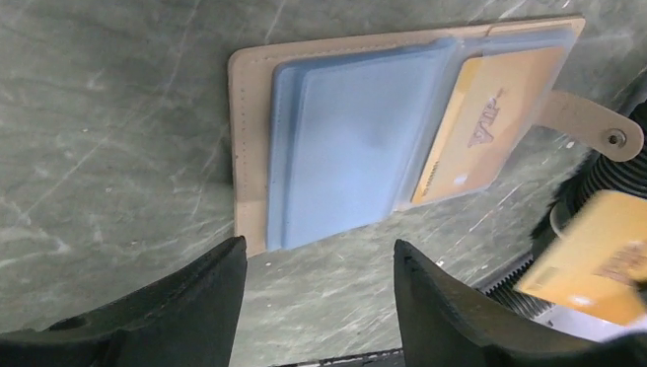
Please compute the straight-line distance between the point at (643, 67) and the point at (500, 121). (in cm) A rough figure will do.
around 12 cm
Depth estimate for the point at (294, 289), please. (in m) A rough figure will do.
around 0.25 m
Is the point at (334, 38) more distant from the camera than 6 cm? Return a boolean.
true
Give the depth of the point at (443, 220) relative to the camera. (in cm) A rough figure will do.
around 27 cm
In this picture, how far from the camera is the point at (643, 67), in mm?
around 243 mm
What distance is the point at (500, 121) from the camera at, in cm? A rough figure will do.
around 20 cm
